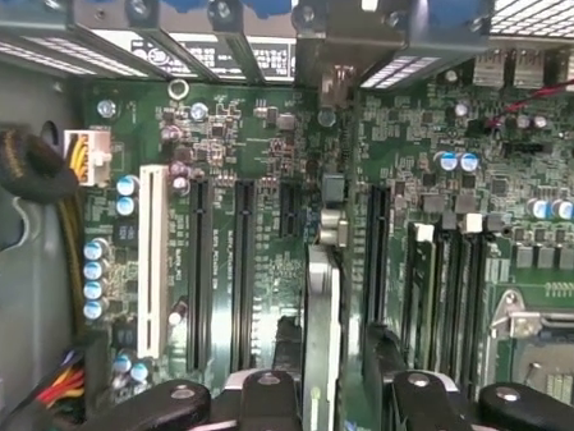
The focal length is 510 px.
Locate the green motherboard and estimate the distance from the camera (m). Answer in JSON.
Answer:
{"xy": [249, 179], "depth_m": 0.233}

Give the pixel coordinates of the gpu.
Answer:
(322,345)

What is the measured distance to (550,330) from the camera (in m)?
0.240

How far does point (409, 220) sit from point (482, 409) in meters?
0.142

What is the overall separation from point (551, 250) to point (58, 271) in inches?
8.91

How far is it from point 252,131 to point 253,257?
0.059 m

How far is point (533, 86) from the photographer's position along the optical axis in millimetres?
211

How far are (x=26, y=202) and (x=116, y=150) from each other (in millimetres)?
51

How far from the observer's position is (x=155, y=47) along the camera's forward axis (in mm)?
154

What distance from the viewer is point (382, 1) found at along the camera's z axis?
0.387ft

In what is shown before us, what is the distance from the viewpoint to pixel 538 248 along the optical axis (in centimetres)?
23.5

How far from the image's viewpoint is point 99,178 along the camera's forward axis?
0.221 m

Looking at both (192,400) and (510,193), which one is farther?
(510,193)

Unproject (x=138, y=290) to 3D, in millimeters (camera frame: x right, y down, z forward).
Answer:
(-66, 33, 230)

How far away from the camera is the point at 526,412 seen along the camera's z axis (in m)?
0.094

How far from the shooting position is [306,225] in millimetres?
236

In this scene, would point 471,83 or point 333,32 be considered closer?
point 333,32

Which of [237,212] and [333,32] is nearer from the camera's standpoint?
[333,32]

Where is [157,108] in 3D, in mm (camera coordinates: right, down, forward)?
(-59, -49, 230)
